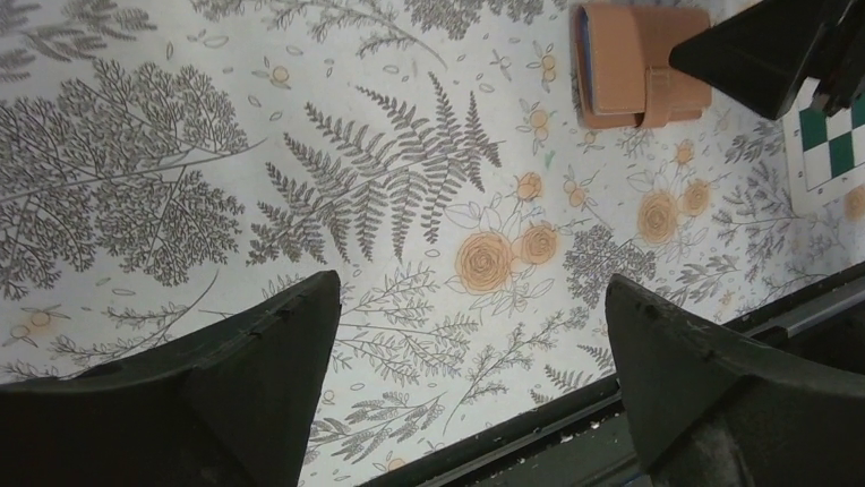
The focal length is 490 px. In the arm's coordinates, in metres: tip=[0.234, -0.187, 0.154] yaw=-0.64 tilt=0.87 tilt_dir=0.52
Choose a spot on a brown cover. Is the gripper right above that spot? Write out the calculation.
Brown cover: pixel (648, 95)
Spot straight below the gripper: (364, 232)
Error right in the image ≈ 0.183 m
Error up in the image ≈ 0.086 m
Image right, in the arm's axes = (cos(yaw), sin(yaw)) = (cos(-0.64), sin(-0.64)) = (0.802, -0.597)
Image up, in the arm's axes = (-sin(yaw), cos(yaw)) = (0.597, 0.802)
Move = error right × image right + error up × image up = 0.183 × (0.802, -0.597) + 0.086 × (0.597, 0.802) = (0.198, -0.040) m
Target = tip + move = (0.234, -0.187) + (0.198, -0.040) = (0.432, -0.227) m
Length of the move = √(0.198² + (-0.040)²) = 0.202 m
Lined up (within 0.02 m)? 0.202 ≥ 0.02, so no
